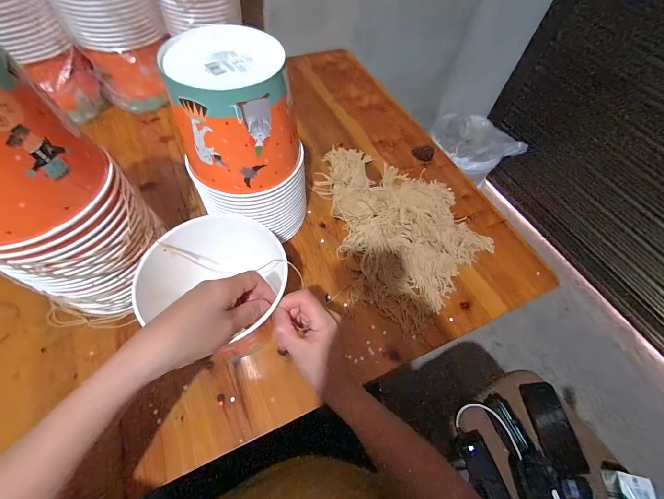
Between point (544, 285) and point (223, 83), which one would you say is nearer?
point (223, 83)

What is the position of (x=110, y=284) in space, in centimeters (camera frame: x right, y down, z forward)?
(-29.3, 4.7, 38.5)

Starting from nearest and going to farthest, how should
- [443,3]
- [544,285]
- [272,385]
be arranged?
[272,385], [544,285], [443,3]

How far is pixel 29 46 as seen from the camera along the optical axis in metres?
0.510

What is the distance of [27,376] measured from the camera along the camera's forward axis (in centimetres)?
37.8

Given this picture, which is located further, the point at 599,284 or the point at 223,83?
the point at 599,284

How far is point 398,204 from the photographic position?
0.530 m

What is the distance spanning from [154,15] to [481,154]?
1.110 m

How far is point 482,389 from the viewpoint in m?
0.660

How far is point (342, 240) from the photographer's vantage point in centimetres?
52.0

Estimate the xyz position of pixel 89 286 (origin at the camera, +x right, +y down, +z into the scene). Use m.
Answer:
(-0.306, 0.047, 0.366)

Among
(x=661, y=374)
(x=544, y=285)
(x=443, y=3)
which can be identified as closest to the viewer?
(x=544, y=285)

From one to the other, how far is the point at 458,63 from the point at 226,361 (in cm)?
126.2

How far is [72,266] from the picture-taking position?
329 millimetres

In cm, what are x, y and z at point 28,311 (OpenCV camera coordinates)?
(-43.9, 8.9, 42.0)

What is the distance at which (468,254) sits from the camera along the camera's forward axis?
50.6 centimetres

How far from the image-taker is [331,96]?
74.5cm

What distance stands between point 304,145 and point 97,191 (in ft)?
1.364

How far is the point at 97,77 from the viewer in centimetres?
60.4

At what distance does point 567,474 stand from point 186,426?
29.43 inches

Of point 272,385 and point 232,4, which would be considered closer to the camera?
point 272,385

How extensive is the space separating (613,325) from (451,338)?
1264 millimetres

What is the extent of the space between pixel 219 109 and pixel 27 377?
426 millimetres
